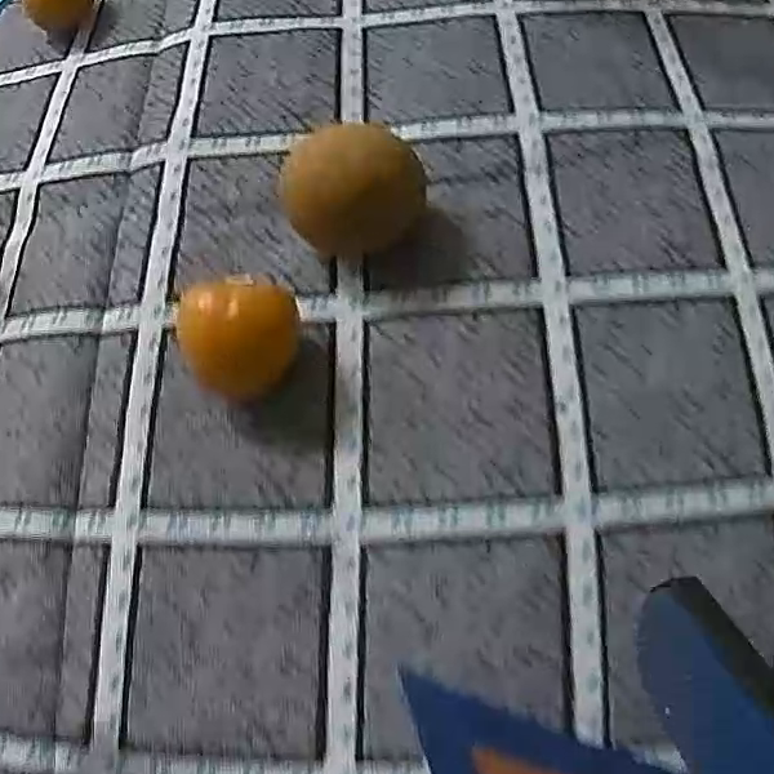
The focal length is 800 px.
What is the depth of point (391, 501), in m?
0.13
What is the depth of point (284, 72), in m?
0.18
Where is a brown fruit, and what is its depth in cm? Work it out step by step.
Location: (352, 181)
Opposite edges: (279, 189), (425, 189)
Size in pixels = 425 - 279 = 146 px
Real size ~ 2.7 cm
Depth = focal length * real size / size in pixels = 800 * 2.7 / 146 = 14.8 cm
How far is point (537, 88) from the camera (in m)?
0.17
